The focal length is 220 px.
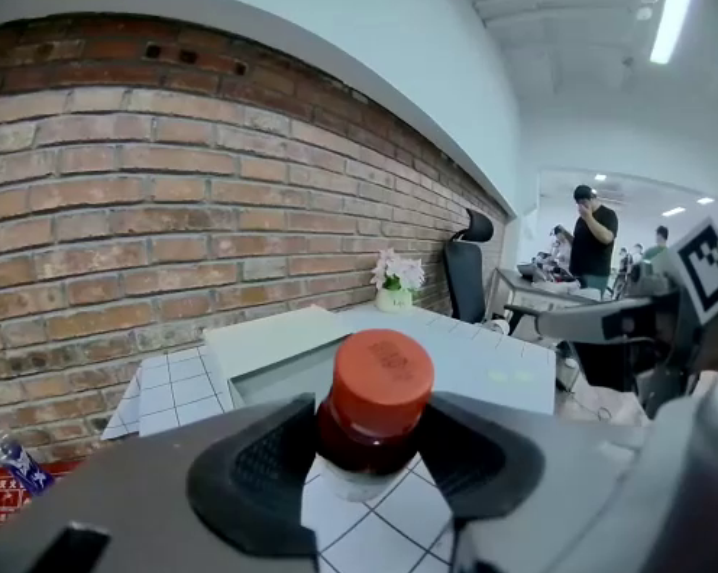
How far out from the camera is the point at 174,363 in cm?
34.4

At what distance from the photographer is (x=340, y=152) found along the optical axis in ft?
1.892

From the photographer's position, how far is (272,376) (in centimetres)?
32.2

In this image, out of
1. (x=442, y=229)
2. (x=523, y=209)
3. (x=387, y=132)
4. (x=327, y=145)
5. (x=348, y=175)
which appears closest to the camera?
(x=327, y=145)

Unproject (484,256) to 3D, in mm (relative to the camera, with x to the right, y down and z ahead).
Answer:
(1185, -283, 1899)

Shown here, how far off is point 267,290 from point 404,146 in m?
0.734

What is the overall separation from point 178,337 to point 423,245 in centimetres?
97.9

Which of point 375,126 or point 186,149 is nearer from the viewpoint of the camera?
point 186,149

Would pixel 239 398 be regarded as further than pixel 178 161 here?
No

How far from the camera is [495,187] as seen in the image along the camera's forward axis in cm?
133.7

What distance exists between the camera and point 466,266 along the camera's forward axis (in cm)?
115.8

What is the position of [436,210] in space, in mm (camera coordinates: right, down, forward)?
(388, -383, 1032)

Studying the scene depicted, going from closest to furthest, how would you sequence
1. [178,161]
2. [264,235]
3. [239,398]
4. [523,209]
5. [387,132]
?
1. [239,398]
2. [178,161]
3. [264,235]
4. [387,132]
5. [523,209]

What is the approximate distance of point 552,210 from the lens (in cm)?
285.8

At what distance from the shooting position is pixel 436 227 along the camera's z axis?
1.067 meters

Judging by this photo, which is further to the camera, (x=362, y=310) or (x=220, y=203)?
(x=362, y=310)

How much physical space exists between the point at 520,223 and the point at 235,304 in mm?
3127

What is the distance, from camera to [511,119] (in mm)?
1556

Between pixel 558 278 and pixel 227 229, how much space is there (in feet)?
6.870

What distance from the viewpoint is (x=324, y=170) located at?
0.556 meters

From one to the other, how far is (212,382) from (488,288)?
8.750 ft

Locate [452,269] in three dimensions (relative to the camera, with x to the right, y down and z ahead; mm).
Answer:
(463, -83, 1035)

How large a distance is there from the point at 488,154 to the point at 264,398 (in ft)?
5.266
